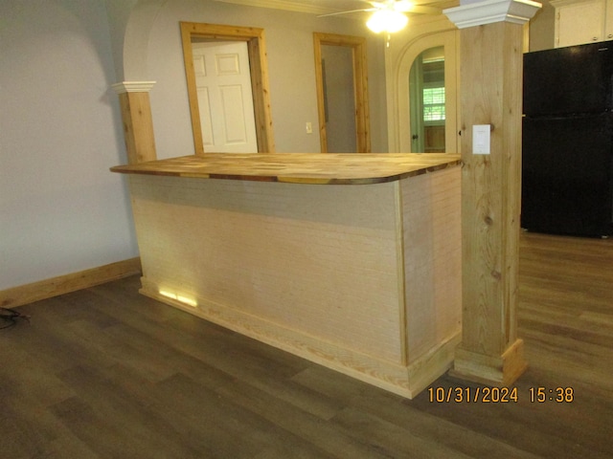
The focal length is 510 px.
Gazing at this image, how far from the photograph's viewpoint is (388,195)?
213 cm

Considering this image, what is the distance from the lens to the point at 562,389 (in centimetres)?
220

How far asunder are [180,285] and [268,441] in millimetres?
1747

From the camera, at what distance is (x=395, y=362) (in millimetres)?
2295

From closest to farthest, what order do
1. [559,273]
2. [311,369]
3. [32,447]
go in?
[32,447] → [311,369] → [559,273]

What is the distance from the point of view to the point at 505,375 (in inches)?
88.4

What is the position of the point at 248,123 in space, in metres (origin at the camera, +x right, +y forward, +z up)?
(-0.58, 5.12, 1.06)

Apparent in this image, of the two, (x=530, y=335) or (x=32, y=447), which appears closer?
(x=32, y=447)

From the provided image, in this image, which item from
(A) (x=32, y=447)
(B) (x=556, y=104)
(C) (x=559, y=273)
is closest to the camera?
(A) (x=32, y=447)

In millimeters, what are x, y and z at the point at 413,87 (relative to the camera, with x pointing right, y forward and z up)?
(1361, 6504, 1812)

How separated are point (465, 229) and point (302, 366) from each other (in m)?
1.06

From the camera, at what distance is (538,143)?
456 centimetres

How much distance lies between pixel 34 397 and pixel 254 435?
119 centimetres

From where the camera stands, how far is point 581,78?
4227 mm

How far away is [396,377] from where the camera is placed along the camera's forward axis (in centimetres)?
229

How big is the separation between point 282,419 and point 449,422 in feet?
2.24

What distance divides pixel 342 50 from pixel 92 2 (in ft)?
10.7

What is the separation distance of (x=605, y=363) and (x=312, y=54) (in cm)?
426

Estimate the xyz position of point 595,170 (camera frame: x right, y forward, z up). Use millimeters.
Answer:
(2440, 4312, 498)

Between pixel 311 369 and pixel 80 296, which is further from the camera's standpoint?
pixel 80 296

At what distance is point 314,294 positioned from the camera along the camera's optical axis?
259 centimetres

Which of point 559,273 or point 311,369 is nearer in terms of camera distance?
point 311,369

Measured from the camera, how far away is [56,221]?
396cm
